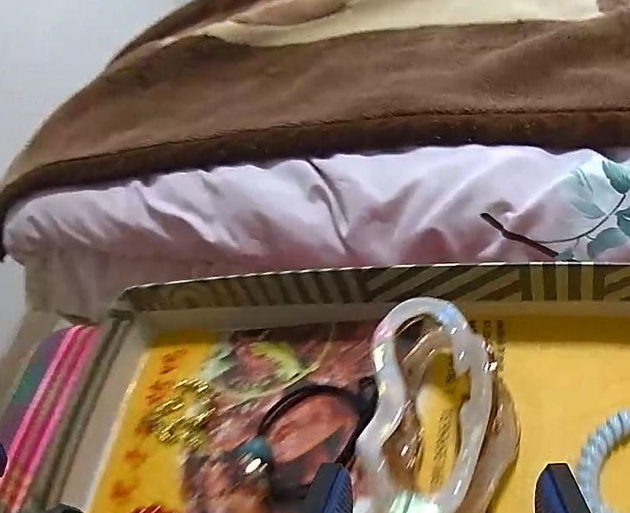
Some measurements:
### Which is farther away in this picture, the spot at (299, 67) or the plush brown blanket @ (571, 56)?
the spot at (299, 67)

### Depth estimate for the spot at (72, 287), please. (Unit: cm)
approximately 63.0 cm

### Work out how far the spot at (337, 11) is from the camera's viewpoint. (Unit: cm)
approximately 67.0 cm

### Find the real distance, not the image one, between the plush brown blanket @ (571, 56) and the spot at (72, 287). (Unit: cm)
approximately 63.2 cm

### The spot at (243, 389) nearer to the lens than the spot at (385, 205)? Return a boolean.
true

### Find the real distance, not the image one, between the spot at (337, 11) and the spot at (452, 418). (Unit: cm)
approximately 62.7 cm

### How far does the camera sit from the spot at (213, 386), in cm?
approximately 25.4 cm

